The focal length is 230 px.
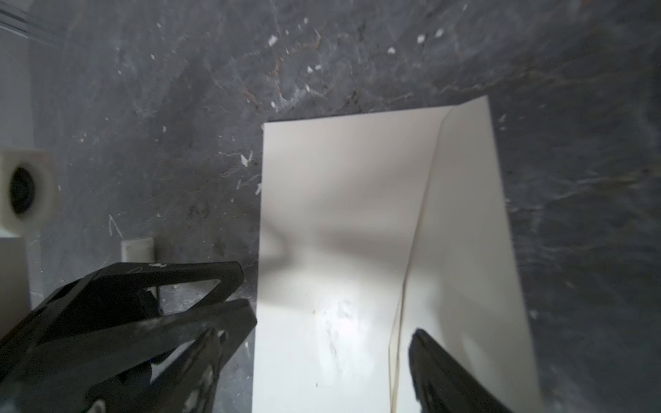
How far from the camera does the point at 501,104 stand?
9.5 centimetres

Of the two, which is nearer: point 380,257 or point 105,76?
point 380,257

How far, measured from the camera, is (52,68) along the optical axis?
0.383 metres

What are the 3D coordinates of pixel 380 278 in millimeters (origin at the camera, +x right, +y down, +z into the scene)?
(34, 36, 121)

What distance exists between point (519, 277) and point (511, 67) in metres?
0.079

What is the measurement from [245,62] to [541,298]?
0.203 m

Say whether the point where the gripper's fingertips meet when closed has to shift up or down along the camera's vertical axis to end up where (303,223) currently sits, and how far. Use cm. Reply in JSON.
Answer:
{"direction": "up", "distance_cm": 4.1}

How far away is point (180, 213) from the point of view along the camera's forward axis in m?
0.211

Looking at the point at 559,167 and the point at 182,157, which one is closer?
the point at 559,167

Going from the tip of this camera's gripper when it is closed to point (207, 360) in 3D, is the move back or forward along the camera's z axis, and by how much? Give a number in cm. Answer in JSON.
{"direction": "back", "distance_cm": 2.0}

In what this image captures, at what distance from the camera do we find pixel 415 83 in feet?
0.363

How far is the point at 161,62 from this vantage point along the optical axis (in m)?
0.218

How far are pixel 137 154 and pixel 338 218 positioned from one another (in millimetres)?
241

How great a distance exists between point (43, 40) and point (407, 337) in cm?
68.0

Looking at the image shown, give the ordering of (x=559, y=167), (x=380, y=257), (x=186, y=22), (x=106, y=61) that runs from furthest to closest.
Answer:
(x=106, y=61) → (x=186, y=22) → (x=380, y=257) → (x=559, y=167)

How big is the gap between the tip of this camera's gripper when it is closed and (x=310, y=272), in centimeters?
5.1

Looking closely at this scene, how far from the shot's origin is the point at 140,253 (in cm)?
22.1

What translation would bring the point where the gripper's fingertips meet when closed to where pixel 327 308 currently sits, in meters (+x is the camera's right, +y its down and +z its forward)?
(0.008, 0.006, 0.044)

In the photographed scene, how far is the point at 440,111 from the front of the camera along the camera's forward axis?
0.346ft

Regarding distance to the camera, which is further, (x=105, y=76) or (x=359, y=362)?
(x=105, y=76)

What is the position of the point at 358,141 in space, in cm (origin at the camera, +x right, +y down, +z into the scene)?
(2.3, -3.3, 12.5)

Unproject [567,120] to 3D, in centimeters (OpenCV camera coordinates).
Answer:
(9.3, -3.0, 8.5)

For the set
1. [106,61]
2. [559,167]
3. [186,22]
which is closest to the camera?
[559,167]

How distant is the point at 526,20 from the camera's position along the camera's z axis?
9.0 cm

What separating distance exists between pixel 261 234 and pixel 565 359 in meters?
0.156

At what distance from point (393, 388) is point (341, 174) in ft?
0.358

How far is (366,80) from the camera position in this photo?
0.122 m
